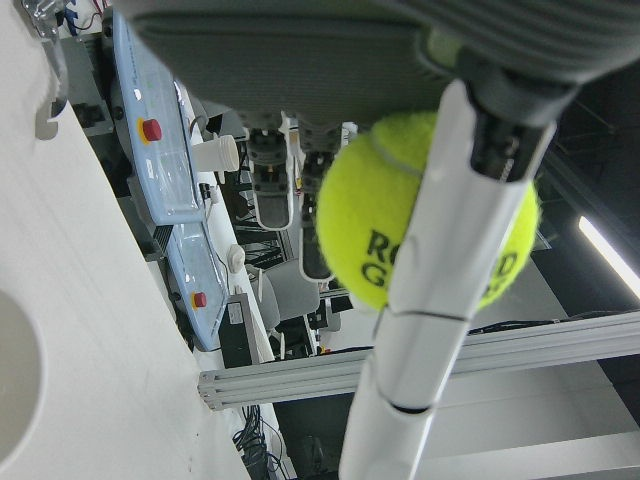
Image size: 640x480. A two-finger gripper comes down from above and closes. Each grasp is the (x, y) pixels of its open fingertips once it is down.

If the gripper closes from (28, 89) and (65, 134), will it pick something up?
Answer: Yes

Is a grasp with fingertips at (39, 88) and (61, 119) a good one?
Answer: Yes

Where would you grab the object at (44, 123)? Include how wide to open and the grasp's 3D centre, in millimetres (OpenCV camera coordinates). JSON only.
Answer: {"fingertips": [[40, 88], [63, 116]], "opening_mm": 35, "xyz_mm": [-258, -129, 442]}

